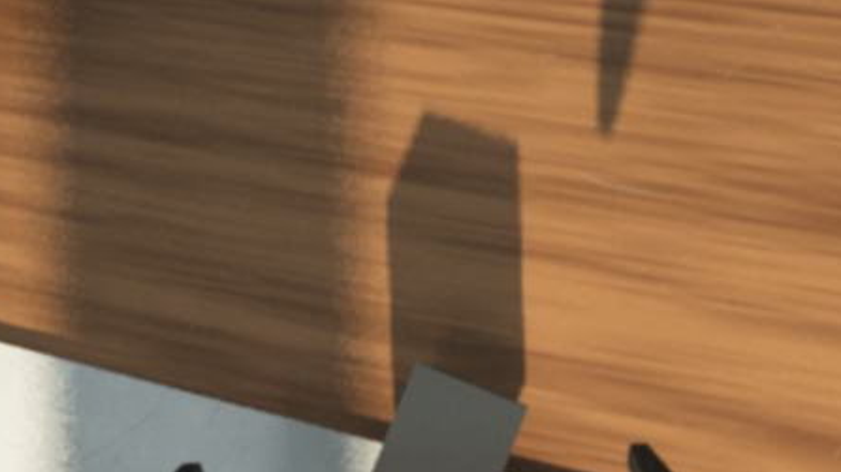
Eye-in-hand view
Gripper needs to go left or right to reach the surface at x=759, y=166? Right, no doubt.
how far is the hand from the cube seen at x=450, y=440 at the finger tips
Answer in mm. Around 12 millimeters to the cube seen at x=450, y=440.
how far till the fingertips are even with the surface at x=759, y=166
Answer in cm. Approx. 7 centimeters.
